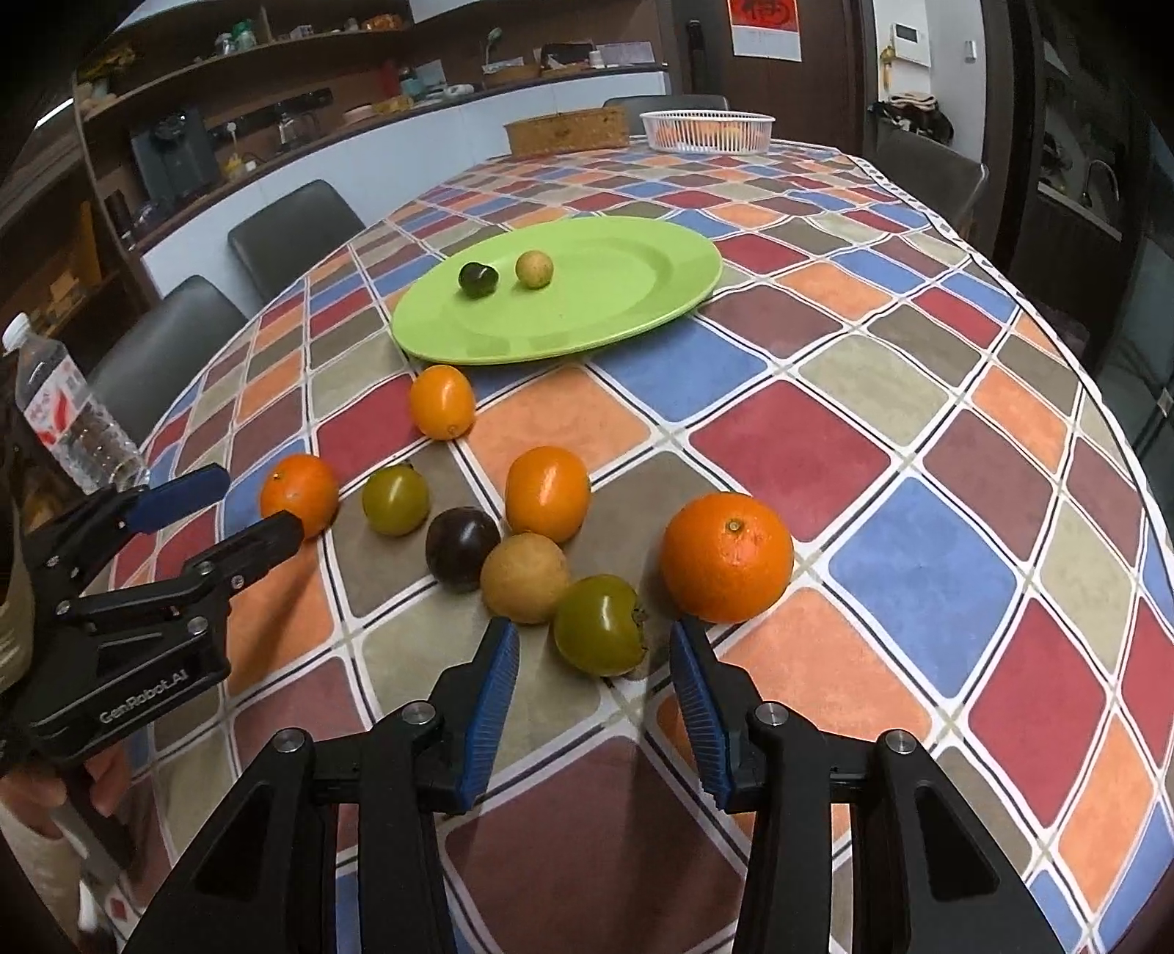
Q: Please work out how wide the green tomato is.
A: Just about 2.6 cm.
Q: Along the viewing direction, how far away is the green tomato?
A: Around 11.7 cm.
